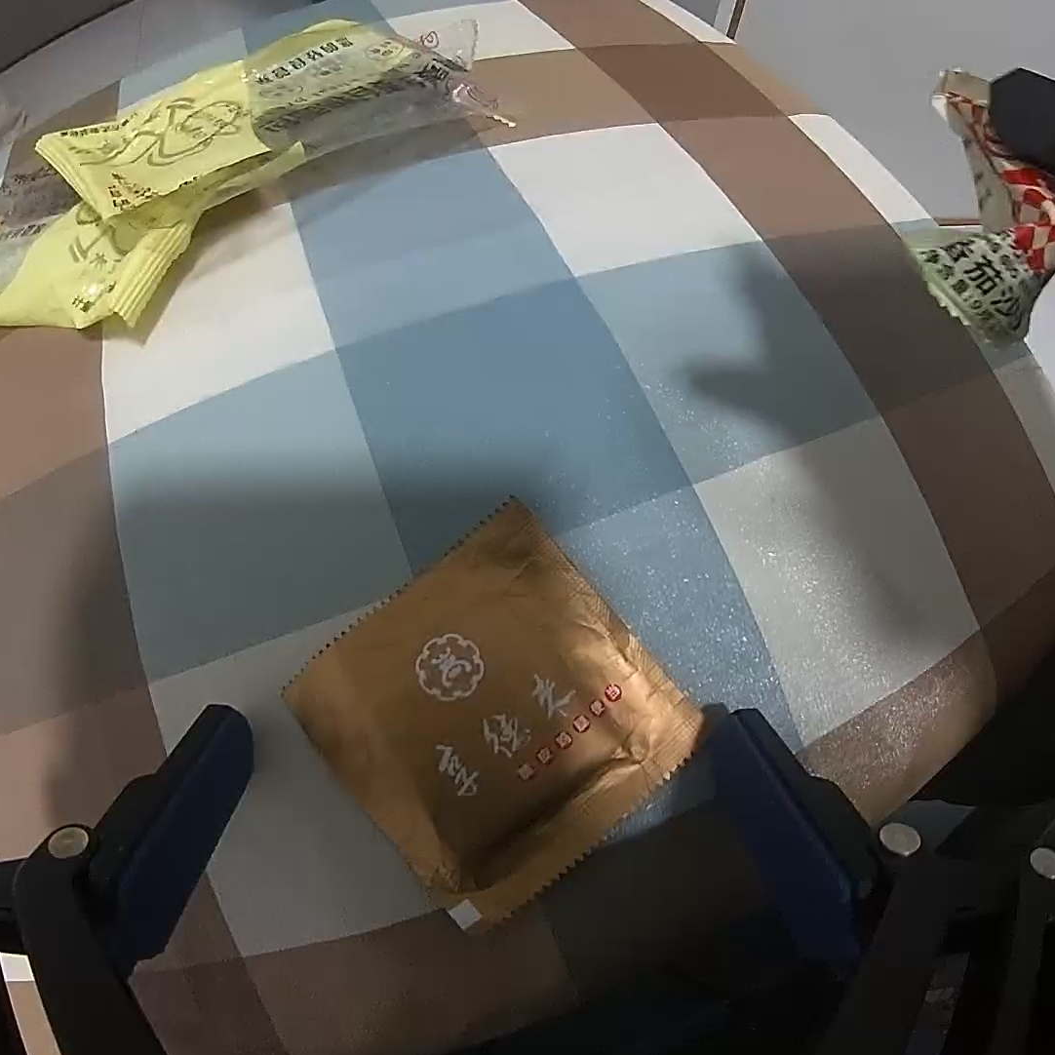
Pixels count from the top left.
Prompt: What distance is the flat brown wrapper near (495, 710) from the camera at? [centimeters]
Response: 10.1 centimeters.

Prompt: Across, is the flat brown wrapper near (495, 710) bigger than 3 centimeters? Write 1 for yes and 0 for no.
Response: 1

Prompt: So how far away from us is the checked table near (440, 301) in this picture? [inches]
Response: 5.3 inches.

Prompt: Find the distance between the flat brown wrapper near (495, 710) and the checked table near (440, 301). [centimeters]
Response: 9.3 centimeters.

